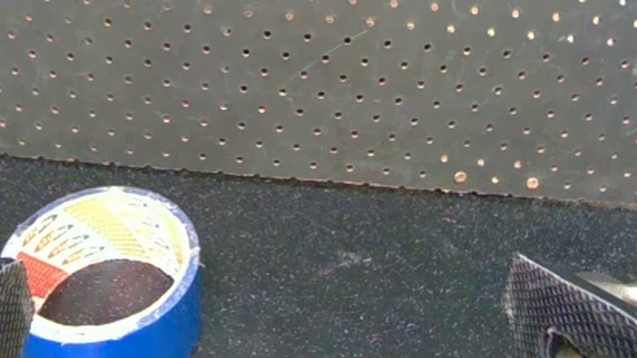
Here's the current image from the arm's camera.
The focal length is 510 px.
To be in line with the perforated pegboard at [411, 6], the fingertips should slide 8 cm to the right.
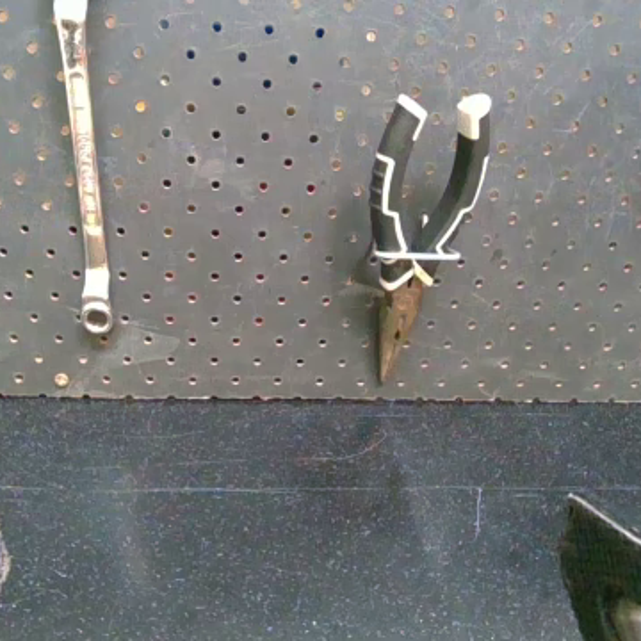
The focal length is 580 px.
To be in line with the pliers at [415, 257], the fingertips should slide 6 cm to the right.
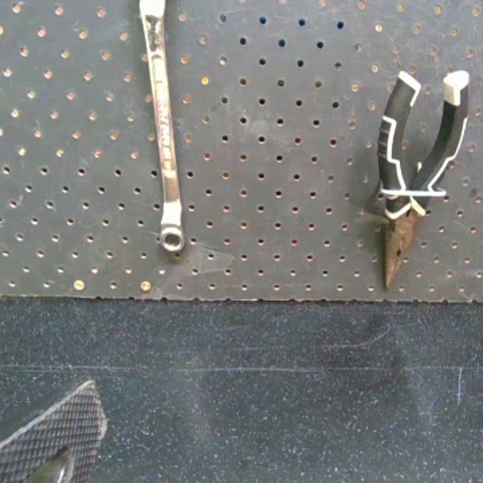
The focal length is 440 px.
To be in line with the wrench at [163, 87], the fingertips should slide 11 cm to the left.
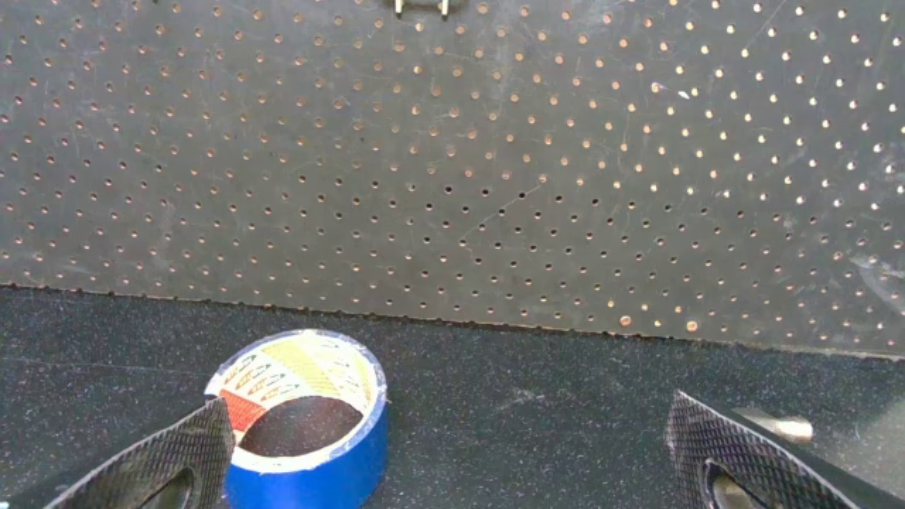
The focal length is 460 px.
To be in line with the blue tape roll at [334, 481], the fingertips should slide 5 cm to the left.
